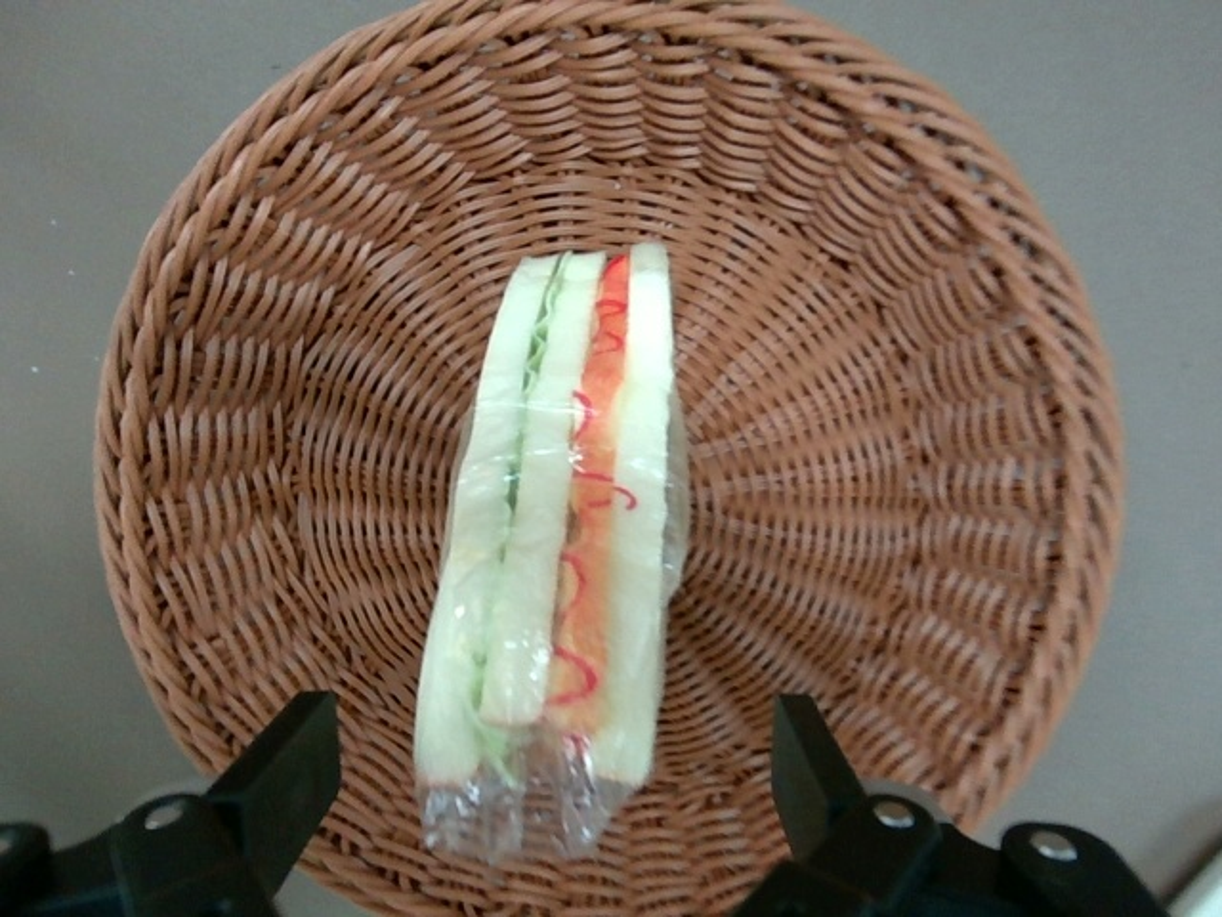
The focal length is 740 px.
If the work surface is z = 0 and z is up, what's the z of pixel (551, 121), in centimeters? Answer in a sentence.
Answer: It's 2.9 centimeters up.
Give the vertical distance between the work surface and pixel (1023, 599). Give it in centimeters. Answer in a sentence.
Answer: Its height is 5.0 centimeters.
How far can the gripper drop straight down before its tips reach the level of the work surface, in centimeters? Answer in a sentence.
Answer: The drop is 11.0 centimeters.
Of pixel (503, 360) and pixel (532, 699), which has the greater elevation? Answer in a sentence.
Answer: Pixel (532, 699) is higher.
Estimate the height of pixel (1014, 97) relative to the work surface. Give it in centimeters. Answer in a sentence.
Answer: It's 0.0 centimeters up.
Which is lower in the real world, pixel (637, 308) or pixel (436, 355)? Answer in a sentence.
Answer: Pixel (436, 355) is lower.
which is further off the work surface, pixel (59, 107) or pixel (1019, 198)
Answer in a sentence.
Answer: Pixel (1019, 198) is higher.
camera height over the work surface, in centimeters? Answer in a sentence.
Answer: The camera is at 26.1 centimeters.
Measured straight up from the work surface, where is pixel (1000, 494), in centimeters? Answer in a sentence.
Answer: Its height is 4.0 centimeters.
